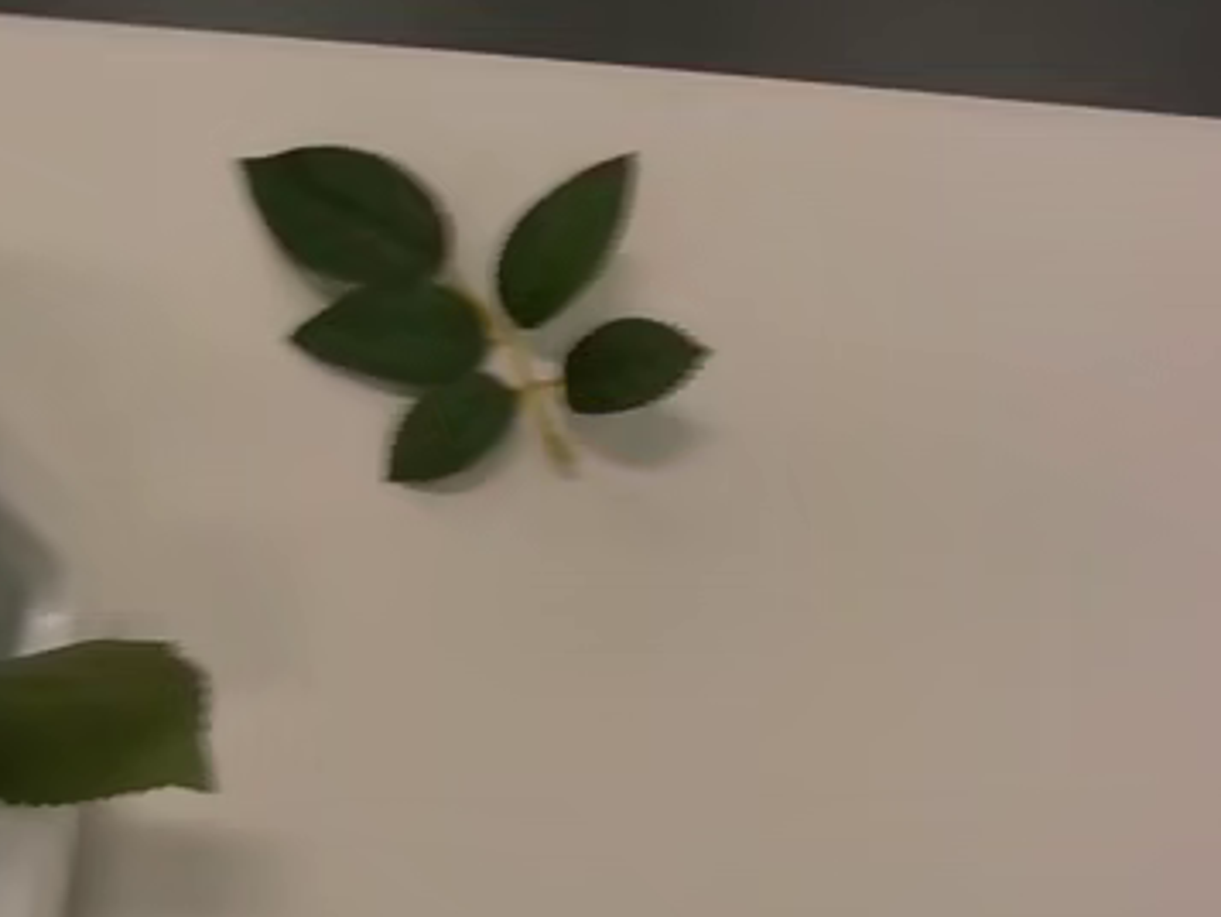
Depth reading at the green leaf located at 545,261 in centimeters? -> 42.3 cm
What is the real-world size of the green leaf located at 545,261 at its longest in centimeters? -> 6.1 cm
Let's figure out how wide the green leaf located at 545,261 is. Measure in centimeters. -> 2.8 cm
